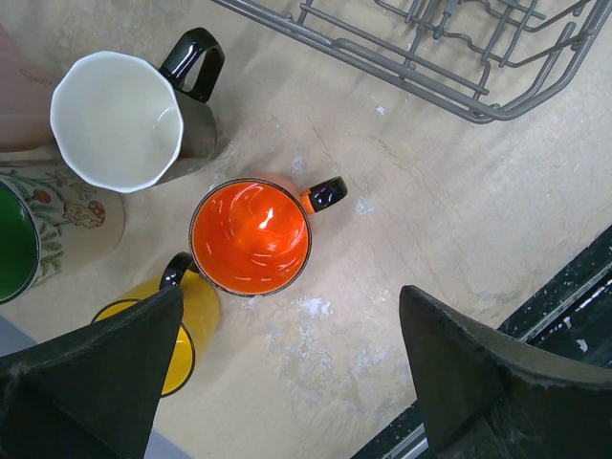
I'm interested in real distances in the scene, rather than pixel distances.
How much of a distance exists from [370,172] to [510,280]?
16.9cm

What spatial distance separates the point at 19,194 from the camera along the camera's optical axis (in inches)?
9.67

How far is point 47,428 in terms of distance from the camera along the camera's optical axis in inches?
2.81

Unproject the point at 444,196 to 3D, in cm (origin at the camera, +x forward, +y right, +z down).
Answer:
(33.6, 12.1, -3.3)

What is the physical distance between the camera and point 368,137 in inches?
12.91

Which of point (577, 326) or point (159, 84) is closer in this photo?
point (159, 84)

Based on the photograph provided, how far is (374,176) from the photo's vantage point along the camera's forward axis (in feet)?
1.101

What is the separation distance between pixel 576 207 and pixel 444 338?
12.31 inches

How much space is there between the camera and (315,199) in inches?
10.56

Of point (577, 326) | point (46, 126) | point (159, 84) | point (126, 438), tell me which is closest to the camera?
point (126, 438)

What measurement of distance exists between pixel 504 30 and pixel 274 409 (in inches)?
16.44

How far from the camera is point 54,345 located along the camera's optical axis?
0.284ft

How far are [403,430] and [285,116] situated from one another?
0.344m

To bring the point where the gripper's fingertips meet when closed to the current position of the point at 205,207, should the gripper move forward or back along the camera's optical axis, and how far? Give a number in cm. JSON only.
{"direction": "forward", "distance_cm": 11.8}

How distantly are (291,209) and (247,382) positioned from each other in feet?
0.630

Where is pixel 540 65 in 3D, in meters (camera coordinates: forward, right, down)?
(0.308, 0.193, -0.140)

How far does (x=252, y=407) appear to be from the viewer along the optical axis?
0.398 metres

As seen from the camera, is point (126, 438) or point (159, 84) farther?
point (159, 84)

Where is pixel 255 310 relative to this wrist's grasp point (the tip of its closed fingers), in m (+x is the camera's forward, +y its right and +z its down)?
(0.223, -0.047, 0.052)

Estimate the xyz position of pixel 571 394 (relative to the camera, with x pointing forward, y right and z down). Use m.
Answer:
(0.052, 0.037, 0.023)

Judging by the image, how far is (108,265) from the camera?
1.212 ft

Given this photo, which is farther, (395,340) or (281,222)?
(395,340)

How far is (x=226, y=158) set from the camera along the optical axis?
0.339 m

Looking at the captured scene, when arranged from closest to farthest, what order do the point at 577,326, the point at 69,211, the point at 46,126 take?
the point at 69,211 → the point at 46,126 → the point at 577,326

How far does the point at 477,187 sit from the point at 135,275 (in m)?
0.338

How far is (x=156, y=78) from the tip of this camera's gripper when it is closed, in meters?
0.162

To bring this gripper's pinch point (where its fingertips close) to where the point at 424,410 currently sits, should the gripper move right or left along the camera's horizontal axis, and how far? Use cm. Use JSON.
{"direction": "right", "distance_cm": 4.5}
